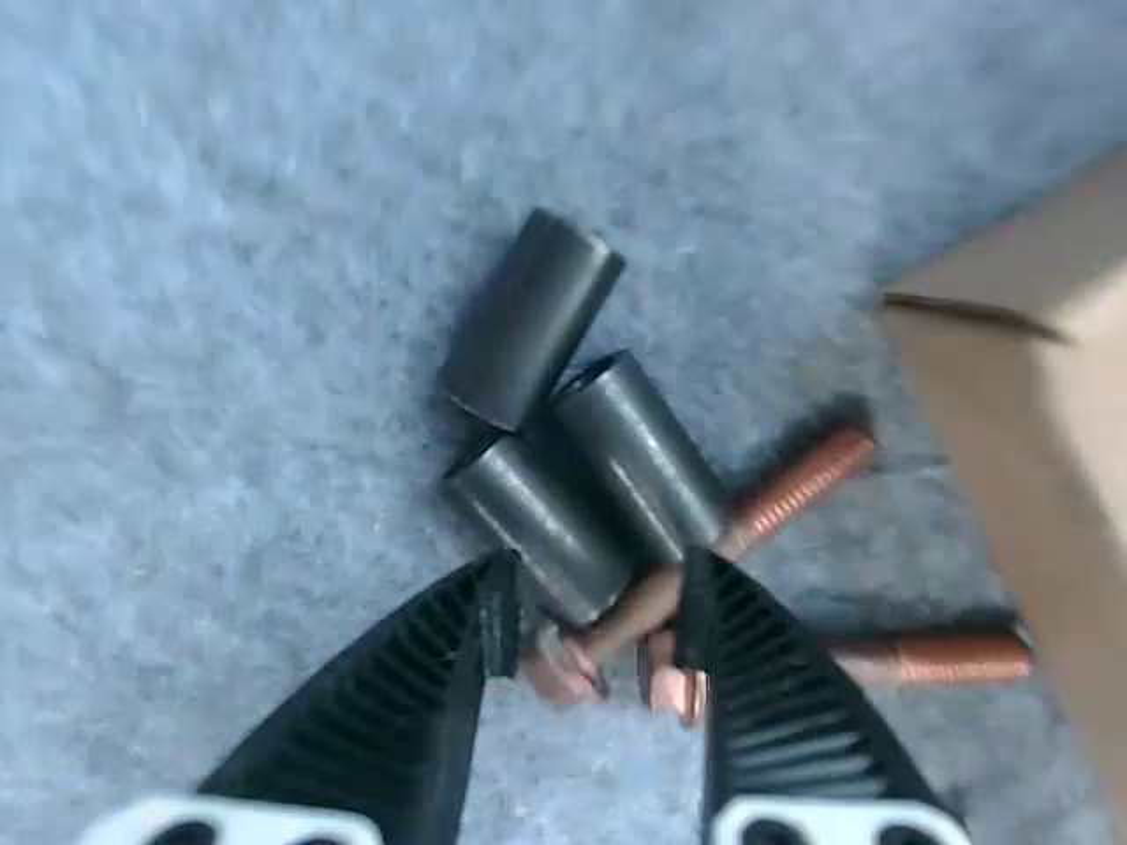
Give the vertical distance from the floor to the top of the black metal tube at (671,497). about 1.5 cm
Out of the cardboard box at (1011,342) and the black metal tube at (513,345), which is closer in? the cardboard box
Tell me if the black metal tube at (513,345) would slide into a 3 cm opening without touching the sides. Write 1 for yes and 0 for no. 1
